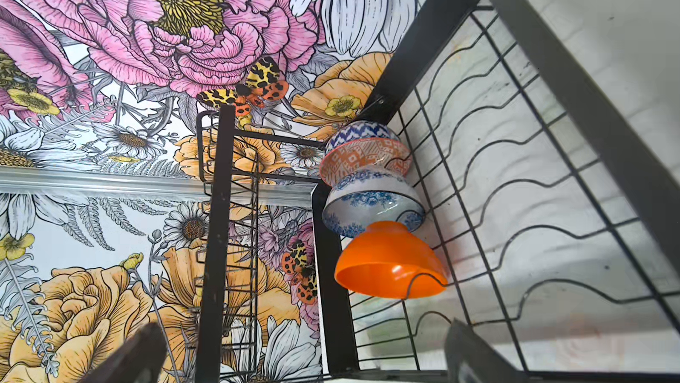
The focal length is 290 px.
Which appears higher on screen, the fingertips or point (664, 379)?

The fingertips

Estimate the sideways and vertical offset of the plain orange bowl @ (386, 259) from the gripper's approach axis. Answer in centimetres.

Right 7.6 cm, down 10.3 cm

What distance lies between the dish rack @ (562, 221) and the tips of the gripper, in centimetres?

Approximately 20.5 cm

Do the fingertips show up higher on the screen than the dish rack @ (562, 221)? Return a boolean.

False

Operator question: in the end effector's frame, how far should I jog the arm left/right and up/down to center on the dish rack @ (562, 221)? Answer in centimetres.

Right 17.7 cm, down 2.9 cm

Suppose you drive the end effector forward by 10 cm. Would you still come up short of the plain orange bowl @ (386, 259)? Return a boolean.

True

